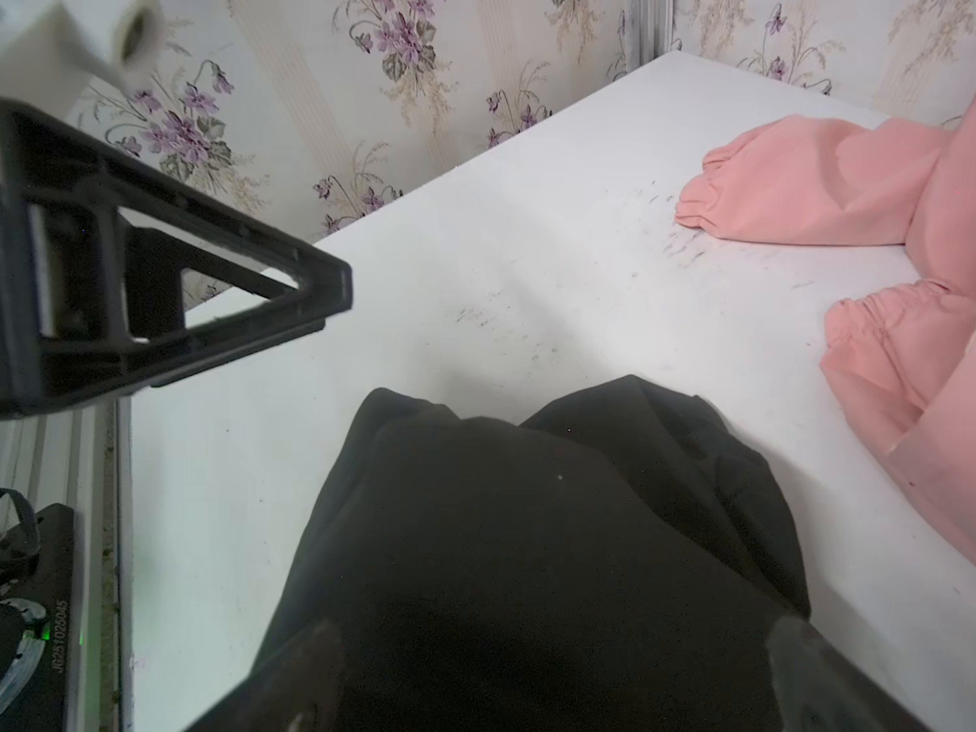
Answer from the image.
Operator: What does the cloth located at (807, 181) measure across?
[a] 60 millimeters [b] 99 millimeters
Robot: [b] 99 millimeters
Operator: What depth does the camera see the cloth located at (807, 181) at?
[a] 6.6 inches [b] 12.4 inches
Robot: [b] 12.4 inches
